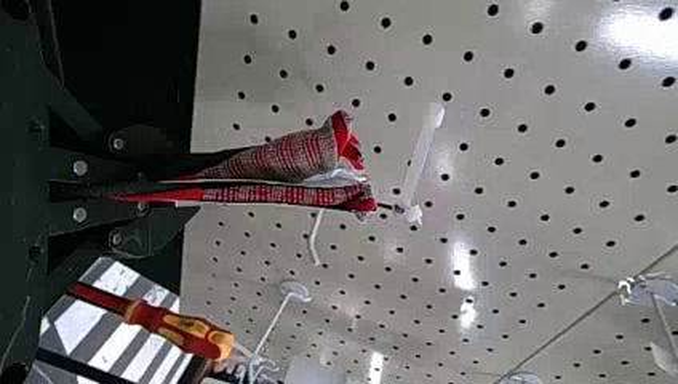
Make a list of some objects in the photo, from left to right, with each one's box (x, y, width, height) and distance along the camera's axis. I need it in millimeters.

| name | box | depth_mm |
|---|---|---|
| red yellow screwdriver | [69, 283, 169, 77] | 310 |
| white pegboard | [182, 0, 496, 384] | 259 |
| white pegboard hook | [237, 280, 75, 104] | 387 |
| white pegboard hook | [619, 274, 59, 102] | 288 |

